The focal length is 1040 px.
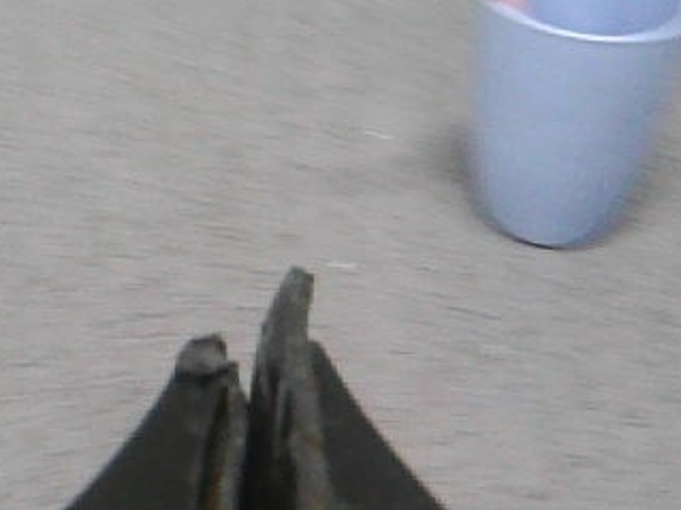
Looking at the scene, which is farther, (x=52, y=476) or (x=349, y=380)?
(x=349, y=380)

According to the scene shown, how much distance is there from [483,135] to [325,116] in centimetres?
10.6

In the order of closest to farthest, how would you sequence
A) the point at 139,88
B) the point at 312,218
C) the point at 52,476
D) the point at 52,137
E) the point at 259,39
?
the point at 52,476, the point at 312,218, the point at 52,137, the point at 139,88, the point at 259,39

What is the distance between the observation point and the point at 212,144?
48.0 centimetres

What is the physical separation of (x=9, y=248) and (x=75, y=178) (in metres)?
0.051

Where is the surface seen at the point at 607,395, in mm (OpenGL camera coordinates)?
(93, -49, -381)

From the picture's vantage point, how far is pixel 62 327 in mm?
388

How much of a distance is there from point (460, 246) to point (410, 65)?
0.466ft

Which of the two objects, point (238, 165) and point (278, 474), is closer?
point (278, 474)

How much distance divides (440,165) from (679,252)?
0.350 feet

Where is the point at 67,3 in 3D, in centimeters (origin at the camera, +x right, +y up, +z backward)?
(-15.3, 14.1, -57.1)

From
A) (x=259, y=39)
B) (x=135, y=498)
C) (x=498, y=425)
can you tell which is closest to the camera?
(x=135, y=498)

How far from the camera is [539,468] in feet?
1.170

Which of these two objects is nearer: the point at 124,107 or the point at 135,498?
the point at 135,498

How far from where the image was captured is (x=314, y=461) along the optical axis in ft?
0.301

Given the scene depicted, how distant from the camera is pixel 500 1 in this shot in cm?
37.1

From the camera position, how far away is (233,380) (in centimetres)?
11.3

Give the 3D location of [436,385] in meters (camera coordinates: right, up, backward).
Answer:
(0.034, -0.046, -0.380)

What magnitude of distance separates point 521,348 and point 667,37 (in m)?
0.122

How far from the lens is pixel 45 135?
47.8 centimetres

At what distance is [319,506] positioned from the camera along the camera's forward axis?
8.5 cm

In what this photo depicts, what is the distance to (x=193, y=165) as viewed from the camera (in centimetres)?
46.7

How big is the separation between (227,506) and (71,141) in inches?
15.83
